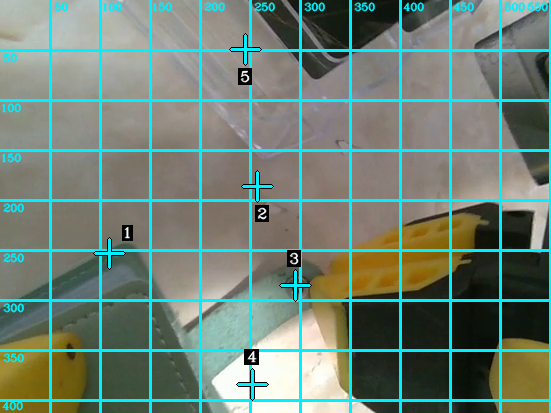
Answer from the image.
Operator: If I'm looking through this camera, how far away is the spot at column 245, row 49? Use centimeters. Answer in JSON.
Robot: {"value_cm": 17.7}
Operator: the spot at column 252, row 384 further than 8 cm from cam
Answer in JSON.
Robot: {"value": true}
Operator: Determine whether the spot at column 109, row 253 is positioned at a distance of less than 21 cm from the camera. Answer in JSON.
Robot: {"value": true}
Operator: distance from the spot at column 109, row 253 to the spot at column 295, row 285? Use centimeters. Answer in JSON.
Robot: {"value_cm": 7.6}
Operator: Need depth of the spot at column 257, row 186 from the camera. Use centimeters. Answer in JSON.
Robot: {"value_cm": 17.7}
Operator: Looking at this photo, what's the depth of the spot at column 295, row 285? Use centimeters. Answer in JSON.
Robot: {"value_cm": 18.1}
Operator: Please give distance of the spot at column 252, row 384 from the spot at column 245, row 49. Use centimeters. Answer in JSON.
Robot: {"value_cm": 13.6}
